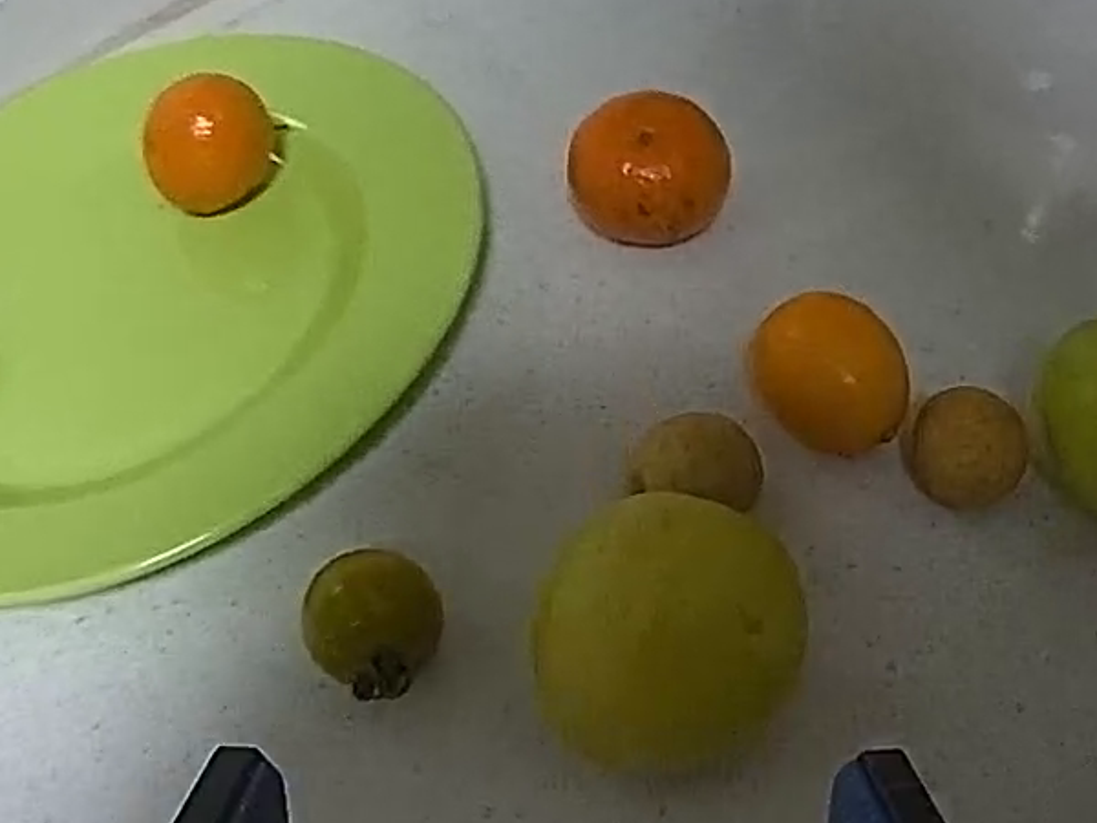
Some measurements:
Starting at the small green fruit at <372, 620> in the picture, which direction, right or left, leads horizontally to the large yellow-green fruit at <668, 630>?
right

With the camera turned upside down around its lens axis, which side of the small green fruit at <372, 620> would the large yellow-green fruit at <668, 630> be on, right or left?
left

